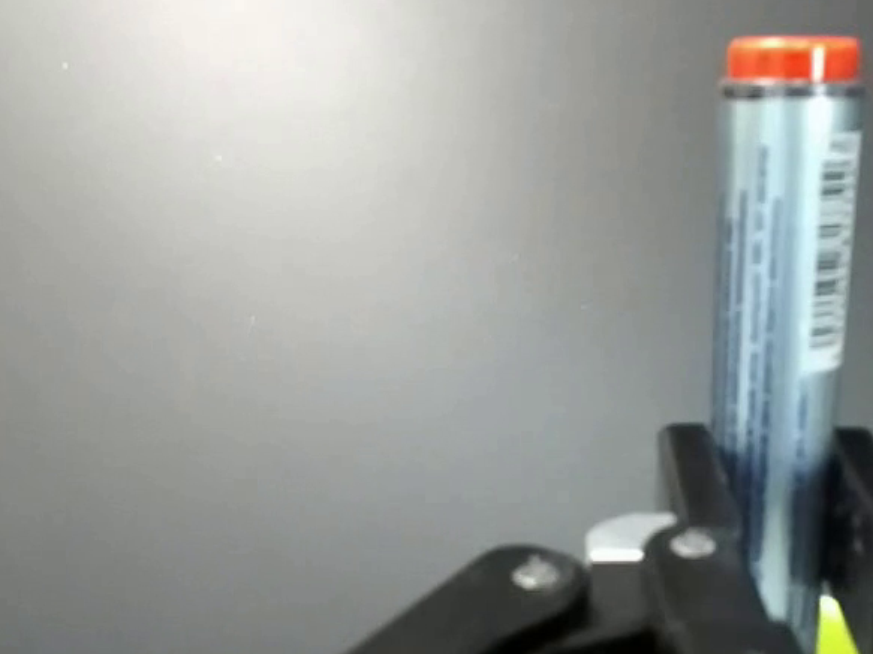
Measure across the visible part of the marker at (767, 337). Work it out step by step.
True size ≈ 1.8 cm
Edge pixels: (715, 336), (844, 340)
Apparent size = √((844 - 715)² + (340 - 336)²) = 129 px
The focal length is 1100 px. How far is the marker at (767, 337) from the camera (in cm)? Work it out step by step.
Depth = focal length · true size / apparent size = 1100 · 1.8 / 129 = 15.3 cm
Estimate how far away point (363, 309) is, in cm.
34.5
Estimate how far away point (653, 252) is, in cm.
35.5
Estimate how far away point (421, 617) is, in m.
0.11
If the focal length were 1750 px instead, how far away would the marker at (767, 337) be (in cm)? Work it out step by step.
Depth = focal length · true size / apparent size = 1750 · 1.8 / 129 = 24.4 cm
